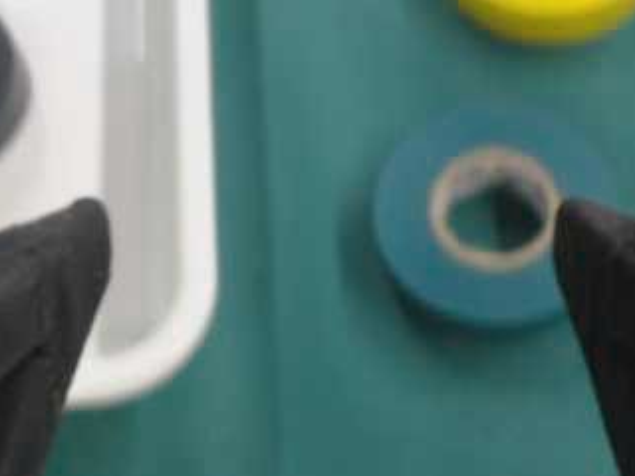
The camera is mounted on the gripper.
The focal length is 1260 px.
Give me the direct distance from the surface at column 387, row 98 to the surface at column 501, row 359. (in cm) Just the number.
9.3
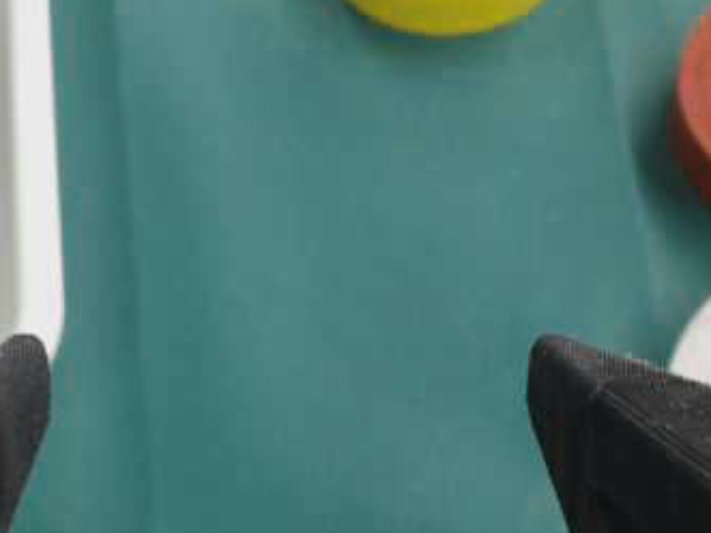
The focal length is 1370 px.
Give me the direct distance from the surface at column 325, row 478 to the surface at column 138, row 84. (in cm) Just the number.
12.8
